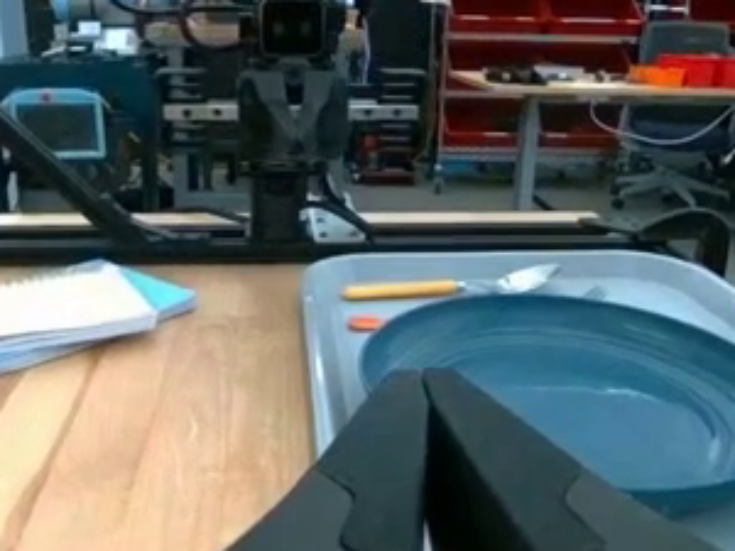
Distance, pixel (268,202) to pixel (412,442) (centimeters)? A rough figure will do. 66 cm
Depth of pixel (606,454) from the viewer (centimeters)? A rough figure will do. 44 cm
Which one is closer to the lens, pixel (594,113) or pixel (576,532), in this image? Pixel (576,532)
